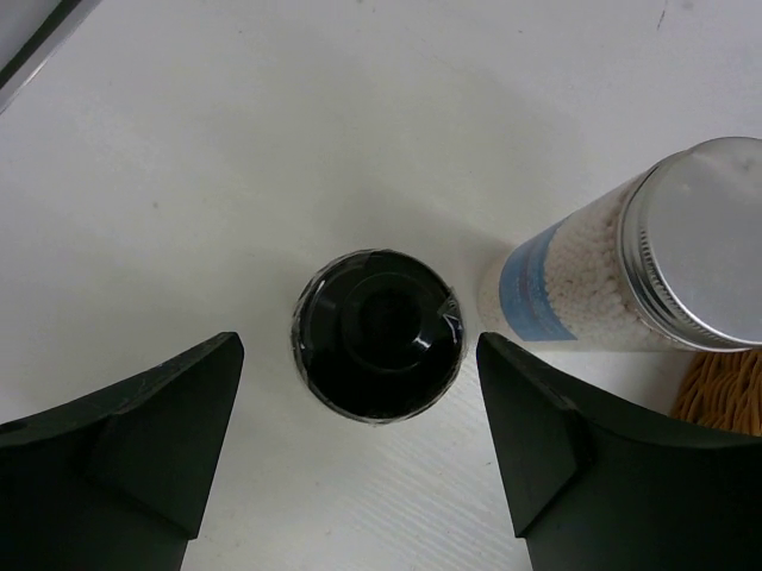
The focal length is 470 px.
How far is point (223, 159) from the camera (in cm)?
26.6
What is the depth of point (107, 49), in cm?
26.9
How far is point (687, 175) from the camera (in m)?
0.123
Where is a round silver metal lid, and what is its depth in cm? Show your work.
Location: (692, 220)
Endpoints: (691, 149), (691, 344)
Size in the image = 344 − 149 = 195 px
Physical size ≈ 5.3 cm
Distance from the camera = focal length × physical size ÷ size in the image = 470 × 5.3 ÷ 195 = 12.8 cm
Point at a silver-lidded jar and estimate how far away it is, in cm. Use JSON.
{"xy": [651, 268], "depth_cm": 12.2}
